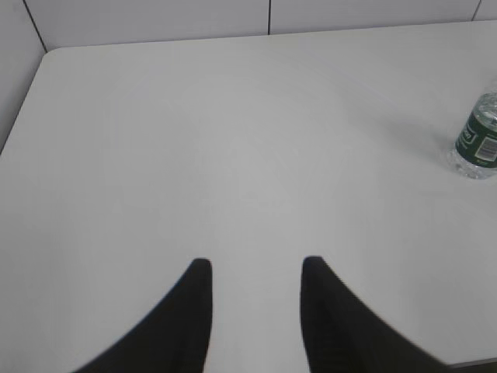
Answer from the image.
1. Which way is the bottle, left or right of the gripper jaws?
right
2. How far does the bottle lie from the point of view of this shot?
43.4 centimetres
